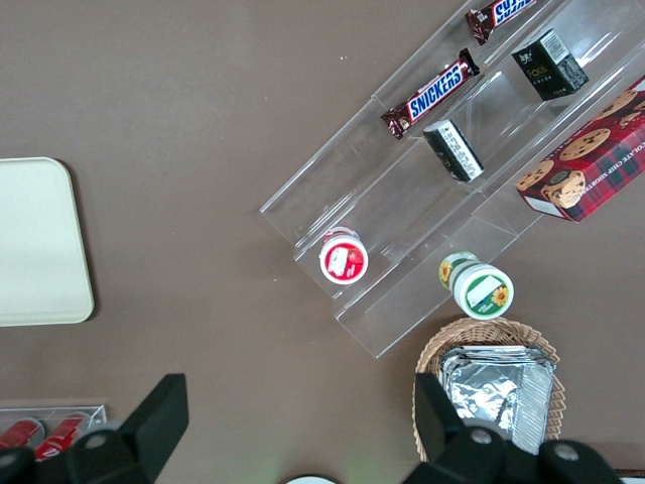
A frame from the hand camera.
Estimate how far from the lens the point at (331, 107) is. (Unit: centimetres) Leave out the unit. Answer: 56
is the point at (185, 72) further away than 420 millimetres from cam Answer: yes
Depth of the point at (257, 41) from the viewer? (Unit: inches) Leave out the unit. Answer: 21
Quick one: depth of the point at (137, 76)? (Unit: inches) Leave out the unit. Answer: 21
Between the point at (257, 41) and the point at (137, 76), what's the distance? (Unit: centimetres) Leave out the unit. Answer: 17
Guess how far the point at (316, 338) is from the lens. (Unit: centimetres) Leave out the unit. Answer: 63
